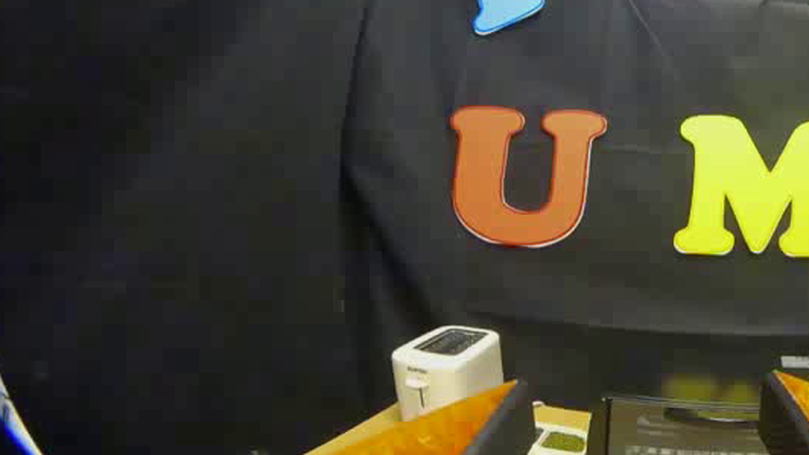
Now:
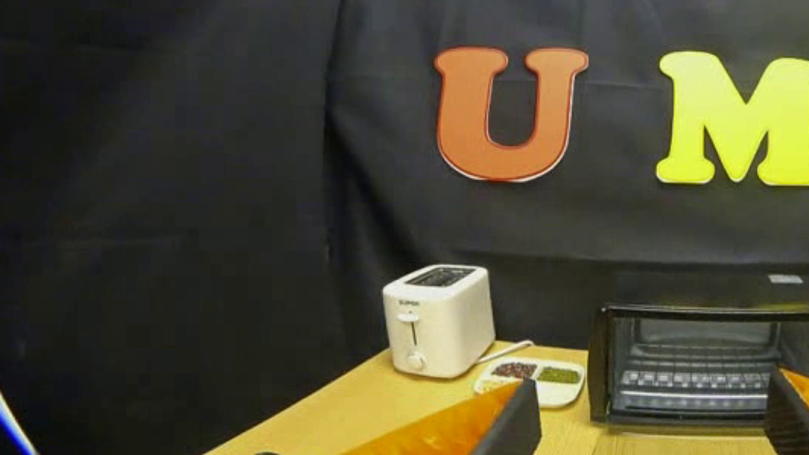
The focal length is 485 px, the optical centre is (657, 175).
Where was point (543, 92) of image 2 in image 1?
[560, 156]
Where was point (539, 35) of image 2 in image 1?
[556, 95]
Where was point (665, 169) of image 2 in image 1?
[683, 240]
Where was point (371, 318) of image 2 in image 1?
[385, 382]
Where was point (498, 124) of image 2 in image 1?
[514, 187]
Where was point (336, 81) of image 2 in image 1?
[351, 135]
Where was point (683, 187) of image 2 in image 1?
[701, 258]
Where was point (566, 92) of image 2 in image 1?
[584, 156]
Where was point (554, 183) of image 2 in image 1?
[570, 250]
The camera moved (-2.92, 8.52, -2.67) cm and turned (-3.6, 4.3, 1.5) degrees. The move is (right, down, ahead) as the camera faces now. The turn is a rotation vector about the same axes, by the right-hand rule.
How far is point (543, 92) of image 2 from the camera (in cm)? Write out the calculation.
Same point in image 1: (560, 156)
Lens distortion: too large to triangulate
Depth ≈ 87.4 cm
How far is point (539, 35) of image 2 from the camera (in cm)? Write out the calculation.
Same point in image 1: (556, 95)
Lens distortion: too large to triangulate
Depth ≈ 88.2 cm
